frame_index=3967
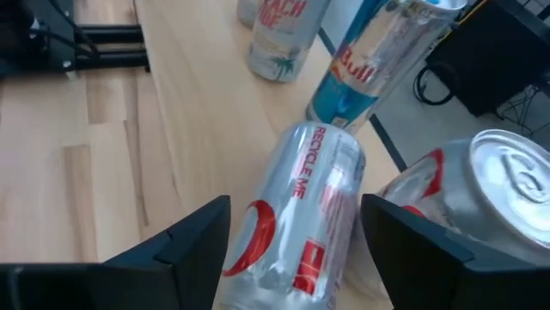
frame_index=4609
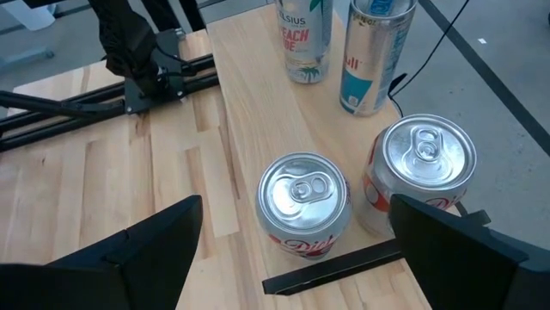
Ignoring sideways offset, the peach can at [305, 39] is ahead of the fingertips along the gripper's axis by 22.3 centimeters.
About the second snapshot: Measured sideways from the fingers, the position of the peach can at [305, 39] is 2.5 centimeters to the right.
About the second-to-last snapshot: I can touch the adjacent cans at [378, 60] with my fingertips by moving 6.0 centimeters to the right, 5.1 centimeters up and 9.8 centimeters forward.
